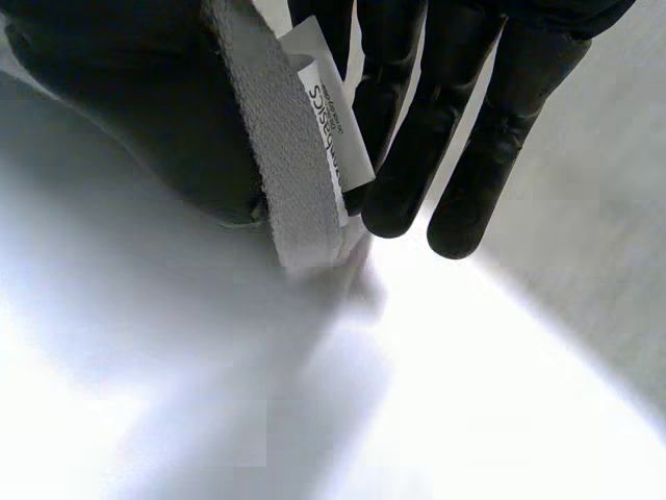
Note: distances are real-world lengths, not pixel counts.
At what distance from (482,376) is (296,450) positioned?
8.55 inches

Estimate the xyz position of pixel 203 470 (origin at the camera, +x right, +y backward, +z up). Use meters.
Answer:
(-0.063, -0.203, -0.112)

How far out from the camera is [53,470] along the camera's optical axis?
17.7cm

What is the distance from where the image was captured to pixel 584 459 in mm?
369

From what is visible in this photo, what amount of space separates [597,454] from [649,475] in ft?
0.258

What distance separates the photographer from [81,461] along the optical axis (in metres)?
0.182

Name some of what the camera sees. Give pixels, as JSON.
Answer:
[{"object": "white label", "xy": [333, 120]}]

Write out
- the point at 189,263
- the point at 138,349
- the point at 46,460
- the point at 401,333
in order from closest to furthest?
the point at 46,460 < the point at 138,349 < the point at 189,263 < the point at 401,333

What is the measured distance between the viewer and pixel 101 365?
0.701 feet

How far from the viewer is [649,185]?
0.461 m

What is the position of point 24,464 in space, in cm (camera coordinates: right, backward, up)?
(-13.1, -17.5, -9.3)

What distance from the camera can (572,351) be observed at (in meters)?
0.530

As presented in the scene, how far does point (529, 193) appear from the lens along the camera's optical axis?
1.752 feet

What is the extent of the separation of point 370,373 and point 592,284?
0.370m

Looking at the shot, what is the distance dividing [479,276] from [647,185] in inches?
8.40

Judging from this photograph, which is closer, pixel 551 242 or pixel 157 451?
pixel 157 451

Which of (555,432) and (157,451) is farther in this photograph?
(555,432)

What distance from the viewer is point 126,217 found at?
0.953 ft
